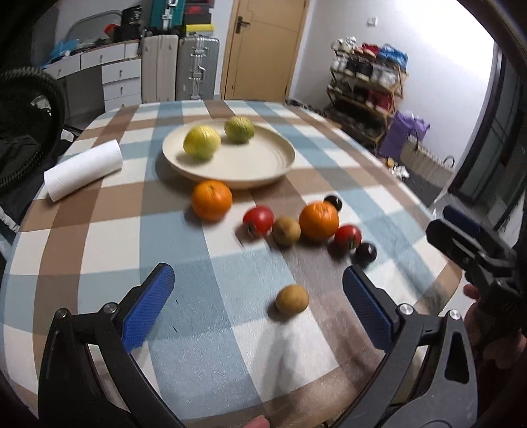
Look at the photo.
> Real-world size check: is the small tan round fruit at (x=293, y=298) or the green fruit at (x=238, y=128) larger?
The green fruit.
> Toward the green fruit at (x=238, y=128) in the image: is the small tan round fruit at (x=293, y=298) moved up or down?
Up.
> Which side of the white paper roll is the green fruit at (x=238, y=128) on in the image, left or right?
Right.
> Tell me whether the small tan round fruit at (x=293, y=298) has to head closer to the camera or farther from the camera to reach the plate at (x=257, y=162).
Farther.
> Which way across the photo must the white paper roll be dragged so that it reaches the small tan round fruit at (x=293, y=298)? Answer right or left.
Right.
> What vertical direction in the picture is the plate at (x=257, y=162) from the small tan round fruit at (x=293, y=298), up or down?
Up.
